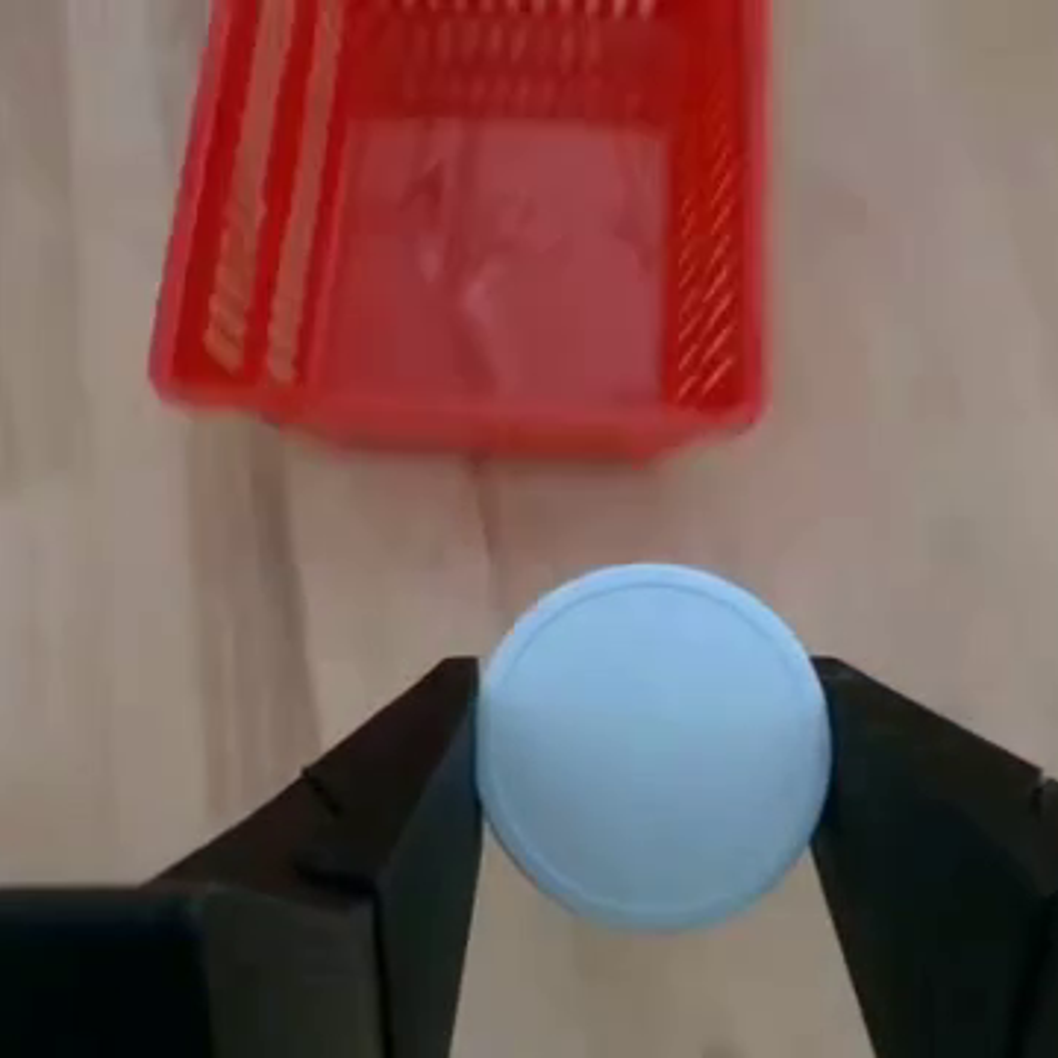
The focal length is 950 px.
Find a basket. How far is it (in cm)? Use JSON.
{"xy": [462, 260], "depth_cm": 24.6}
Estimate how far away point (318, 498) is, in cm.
23.1
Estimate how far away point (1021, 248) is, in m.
0.248
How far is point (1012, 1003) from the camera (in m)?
0.062
